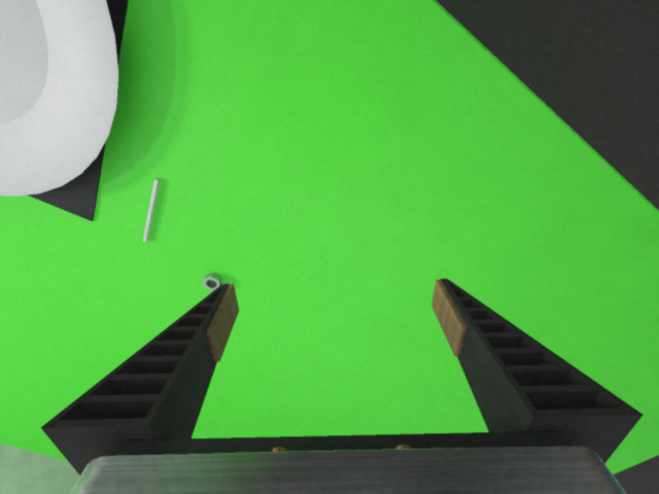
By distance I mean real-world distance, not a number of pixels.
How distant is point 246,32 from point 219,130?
71 mm

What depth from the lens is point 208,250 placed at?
0.299 m

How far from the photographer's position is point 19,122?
235mm

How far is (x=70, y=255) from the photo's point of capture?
0.995 ft

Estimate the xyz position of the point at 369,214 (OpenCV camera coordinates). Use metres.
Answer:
(0.036, -0.030, 0.278)

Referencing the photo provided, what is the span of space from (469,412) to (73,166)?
530mm

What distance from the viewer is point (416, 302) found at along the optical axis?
328mm

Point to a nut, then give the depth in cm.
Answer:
[209,283], 31.4 cm

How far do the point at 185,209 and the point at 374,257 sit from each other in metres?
0.183

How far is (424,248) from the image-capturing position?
29.5 cm

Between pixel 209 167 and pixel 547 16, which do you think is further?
pixel 547 16

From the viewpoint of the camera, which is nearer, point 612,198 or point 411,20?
point 411,20

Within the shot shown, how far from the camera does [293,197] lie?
0.270 meters

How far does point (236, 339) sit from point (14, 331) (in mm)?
260

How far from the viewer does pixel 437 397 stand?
1.346 feet

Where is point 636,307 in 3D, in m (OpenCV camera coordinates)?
(0.333, 0.065, 0.329)

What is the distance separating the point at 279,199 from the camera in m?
0.271

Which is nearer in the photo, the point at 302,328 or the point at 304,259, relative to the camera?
the point at 304,259
